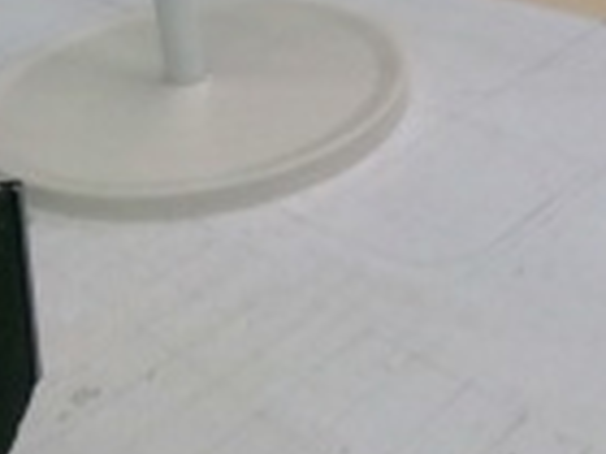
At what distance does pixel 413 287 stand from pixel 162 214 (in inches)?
4.17

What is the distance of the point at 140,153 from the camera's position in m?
0.390

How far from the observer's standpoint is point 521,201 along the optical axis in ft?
1.178

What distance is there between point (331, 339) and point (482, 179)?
11.0 centimetres

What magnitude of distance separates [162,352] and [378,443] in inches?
3.10

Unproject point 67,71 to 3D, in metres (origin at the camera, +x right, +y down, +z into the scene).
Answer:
(-0.119, -0.078, 0.465)

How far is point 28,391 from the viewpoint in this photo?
9.8cm

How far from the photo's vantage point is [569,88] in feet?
1.413

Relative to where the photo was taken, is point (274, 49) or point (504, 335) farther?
point (274, 49)

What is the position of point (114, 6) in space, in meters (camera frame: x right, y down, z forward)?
(-0.116, -0.136, 0.572)

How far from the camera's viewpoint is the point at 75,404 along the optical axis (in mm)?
286

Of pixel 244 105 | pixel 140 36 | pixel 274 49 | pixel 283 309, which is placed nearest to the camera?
pixel 283 309

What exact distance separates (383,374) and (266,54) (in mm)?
222

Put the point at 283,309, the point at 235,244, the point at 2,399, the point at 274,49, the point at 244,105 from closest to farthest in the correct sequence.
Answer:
the point at 2,399 < the point at 283,309 < the point at 235,244 < the point at 244,105 < the point at 274,49

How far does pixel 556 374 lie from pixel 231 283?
0.113 metres

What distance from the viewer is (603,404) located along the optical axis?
271 millimetres

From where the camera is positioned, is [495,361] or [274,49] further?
[274,49]

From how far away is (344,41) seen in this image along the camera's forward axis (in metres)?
0.463

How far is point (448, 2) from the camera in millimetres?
529

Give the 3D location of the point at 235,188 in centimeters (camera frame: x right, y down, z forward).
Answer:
(-2.6, -1.5, 36.6)

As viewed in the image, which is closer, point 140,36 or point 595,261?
point 595,261

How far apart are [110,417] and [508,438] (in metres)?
0.116

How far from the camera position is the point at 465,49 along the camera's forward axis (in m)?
0.476
